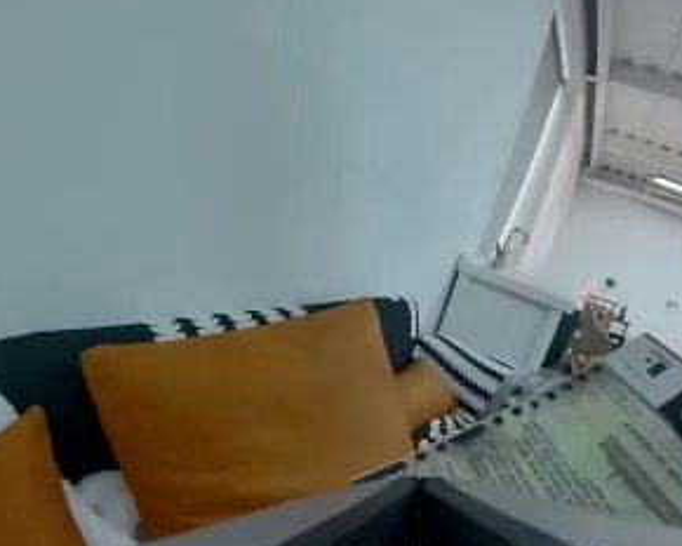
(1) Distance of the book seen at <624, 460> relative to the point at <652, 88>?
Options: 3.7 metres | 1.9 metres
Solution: 3.7 metres
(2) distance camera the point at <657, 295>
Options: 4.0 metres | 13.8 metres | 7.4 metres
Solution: 4.0 metres
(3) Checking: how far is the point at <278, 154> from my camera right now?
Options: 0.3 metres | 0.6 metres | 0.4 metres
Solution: 0.6 metres
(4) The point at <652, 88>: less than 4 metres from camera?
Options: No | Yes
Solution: Yes
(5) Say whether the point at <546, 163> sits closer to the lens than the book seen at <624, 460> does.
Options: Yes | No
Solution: No
